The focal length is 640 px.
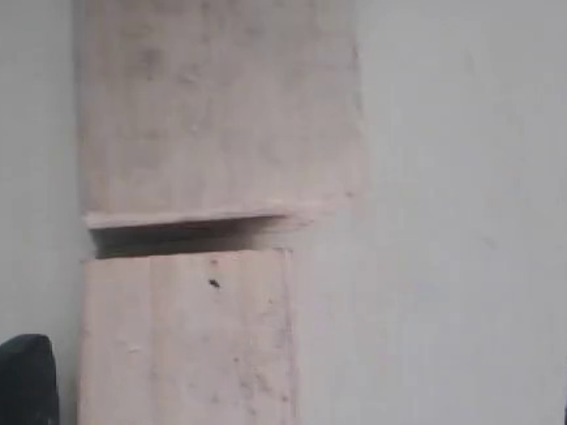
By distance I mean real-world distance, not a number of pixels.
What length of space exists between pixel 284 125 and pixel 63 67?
11.2 centimetres

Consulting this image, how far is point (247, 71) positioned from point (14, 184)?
0.360ft

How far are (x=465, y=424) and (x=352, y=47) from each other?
6.47 inches

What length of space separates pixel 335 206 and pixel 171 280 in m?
0.050

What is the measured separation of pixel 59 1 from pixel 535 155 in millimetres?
209

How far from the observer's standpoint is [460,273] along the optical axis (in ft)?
0.889

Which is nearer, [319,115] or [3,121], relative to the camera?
[319,115]

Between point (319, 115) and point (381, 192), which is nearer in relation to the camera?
point (319, 115)

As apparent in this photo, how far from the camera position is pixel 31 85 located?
0.244 m

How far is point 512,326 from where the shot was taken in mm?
273

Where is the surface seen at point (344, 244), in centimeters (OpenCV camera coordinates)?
(2.5, 1.3, 26.2)

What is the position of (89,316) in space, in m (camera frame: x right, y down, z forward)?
(-0.050, 0.027, 0.169)

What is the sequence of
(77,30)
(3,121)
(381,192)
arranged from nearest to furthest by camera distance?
(77,30) → (3,121) → (381,192)

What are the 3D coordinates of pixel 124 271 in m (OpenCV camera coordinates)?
(-0.043, 0.016, 0.175)

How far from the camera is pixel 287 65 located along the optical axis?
0.180 meters

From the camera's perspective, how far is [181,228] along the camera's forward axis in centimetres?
19.5

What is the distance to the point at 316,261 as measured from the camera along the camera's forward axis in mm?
258

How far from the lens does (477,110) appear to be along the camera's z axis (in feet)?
0.929

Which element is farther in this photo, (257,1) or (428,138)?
(428,138)

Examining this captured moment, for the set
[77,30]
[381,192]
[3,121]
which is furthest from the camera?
[381,192]

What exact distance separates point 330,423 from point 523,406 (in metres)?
0.085

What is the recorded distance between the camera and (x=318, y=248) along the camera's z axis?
25.9cm

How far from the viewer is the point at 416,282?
26.6 centimetres
